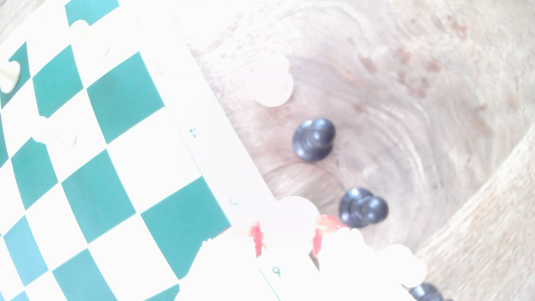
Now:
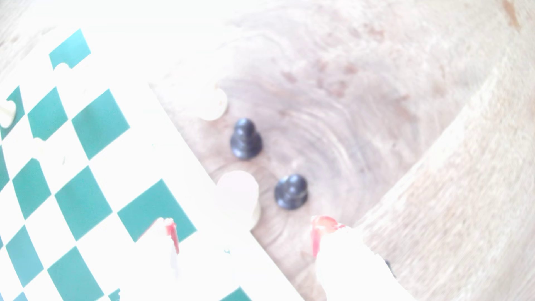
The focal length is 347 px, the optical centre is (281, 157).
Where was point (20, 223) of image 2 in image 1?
[20, 213]
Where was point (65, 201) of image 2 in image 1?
[75, 192]
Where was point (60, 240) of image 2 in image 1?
[68, 239]
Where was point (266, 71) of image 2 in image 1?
[341, 53]
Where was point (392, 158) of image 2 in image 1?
[465, 175]
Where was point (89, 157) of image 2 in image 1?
[108, 140]
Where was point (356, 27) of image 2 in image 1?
[440, 18]
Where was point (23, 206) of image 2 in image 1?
[24, 192]
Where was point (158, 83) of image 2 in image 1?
[203, 52]
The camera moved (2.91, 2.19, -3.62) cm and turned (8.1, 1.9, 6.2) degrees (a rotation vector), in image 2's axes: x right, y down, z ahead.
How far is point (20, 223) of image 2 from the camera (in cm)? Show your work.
In image 1: (20, 213)
Lens distortion: too large to triangulate
Depth by eye ≈ 16.6 cm
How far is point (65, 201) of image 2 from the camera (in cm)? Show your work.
In image 1: (75, 192)
Lens distortion: too large to triangulate
Depth by eye ≈ 17.5 cm
